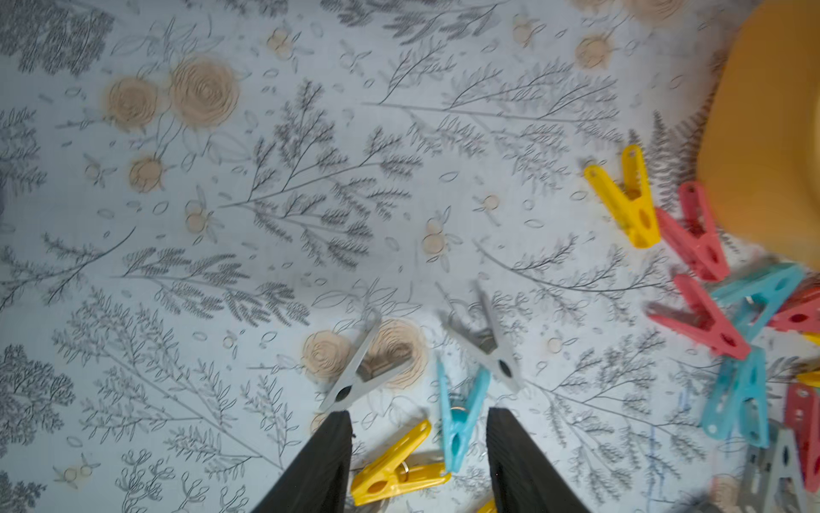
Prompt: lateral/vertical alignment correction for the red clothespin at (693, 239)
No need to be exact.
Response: 16 centimetres to the right, 2 centimetres up

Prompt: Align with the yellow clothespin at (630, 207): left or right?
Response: right

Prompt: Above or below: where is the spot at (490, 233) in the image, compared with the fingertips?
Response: above

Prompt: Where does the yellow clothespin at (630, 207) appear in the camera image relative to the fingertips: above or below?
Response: above

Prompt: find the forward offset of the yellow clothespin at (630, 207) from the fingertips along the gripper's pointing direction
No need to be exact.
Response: about 9 centimetres

